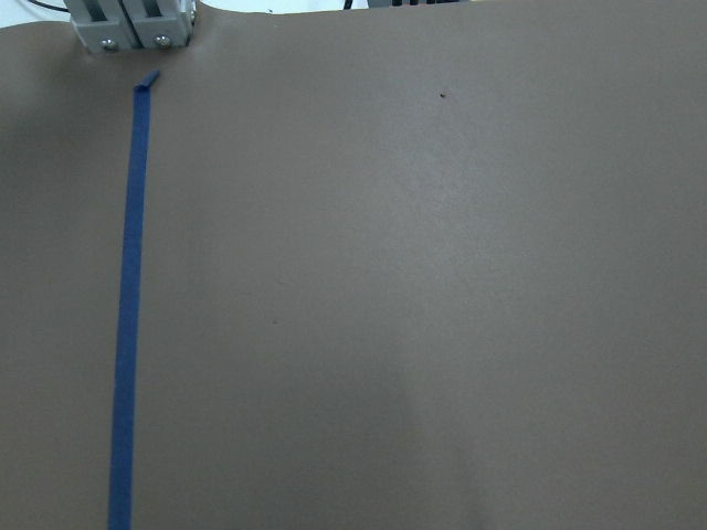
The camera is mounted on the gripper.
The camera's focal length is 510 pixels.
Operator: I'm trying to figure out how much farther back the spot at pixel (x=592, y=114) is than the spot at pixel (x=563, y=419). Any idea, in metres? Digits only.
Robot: 0.074
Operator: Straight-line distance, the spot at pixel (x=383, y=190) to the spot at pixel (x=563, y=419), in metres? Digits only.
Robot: 0.153
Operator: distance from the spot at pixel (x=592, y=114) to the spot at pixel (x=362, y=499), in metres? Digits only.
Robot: 0.264
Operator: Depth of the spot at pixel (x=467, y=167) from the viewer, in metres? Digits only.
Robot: 0.303
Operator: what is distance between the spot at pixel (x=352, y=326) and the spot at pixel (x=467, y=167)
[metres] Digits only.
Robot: 0.119
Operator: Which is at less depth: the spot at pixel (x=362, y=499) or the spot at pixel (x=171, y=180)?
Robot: spot at pixel (x=362, y=499)
